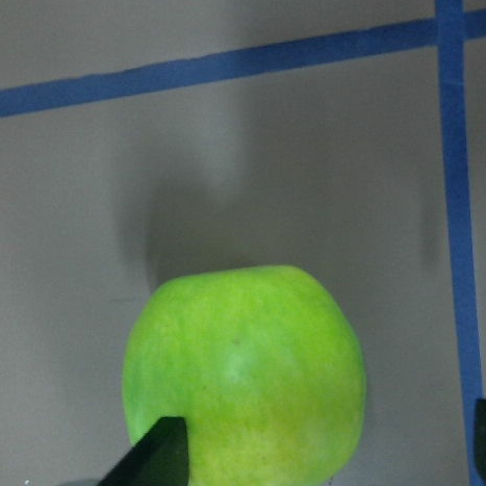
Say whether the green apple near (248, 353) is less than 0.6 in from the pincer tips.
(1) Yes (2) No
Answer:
2
